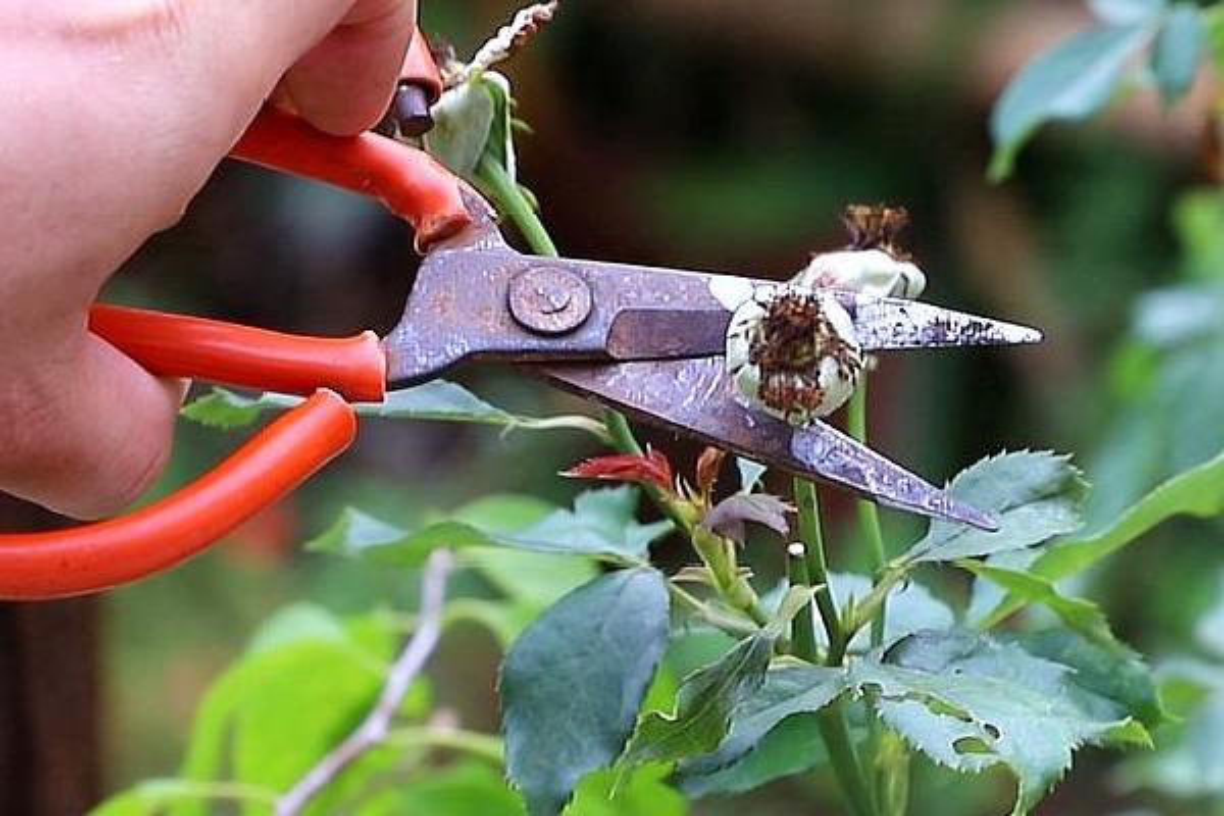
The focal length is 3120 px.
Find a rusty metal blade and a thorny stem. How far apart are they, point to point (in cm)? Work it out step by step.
Rusty metal blade: at (623, 315), depth ≈ 46.4 cm
Thorny stem: at (619, 423), depth ≈ 47.3 cm
Difference in the image plane ≈ 1.6 cm
Depth difference = 47.3 - 46.4 = 0.9 cm
Straight-line distance = √(difference in the image plane² + depth difference²) = √(1.6² + 0.9²) = 1.8 cm
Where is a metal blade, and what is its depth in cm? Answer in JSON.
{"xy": [753, 433], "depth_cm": 44.5}
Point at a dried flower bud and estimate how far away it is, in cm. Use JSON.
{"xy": [794, 353], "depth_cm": 43.2}
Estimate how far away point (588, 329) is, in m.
0.462
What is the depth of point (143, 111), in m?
0.405
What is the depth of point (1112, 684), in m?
0.481
